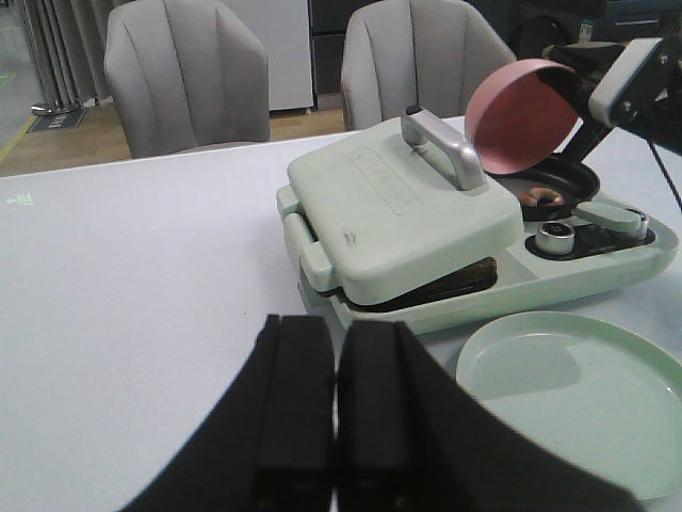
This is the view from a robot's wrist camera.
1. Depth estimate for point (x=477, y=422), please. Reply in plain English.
Maybe 74 mm.
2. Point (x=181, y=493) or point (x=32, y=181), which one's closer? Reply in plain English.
Point (x=181, y=493) is closer to the camera.
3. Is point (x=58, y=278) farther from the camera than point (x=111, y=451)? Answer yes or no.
yes
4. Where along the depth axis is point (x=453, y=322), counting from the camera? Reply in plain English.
Point (x=453, y=322) sits about 459 mm away.
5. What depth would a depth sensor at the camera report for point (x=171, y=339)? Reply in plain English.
503 mm, roughly.
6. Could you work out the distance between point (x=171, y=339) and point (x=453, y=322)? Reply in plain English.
Roughly 266 mm.
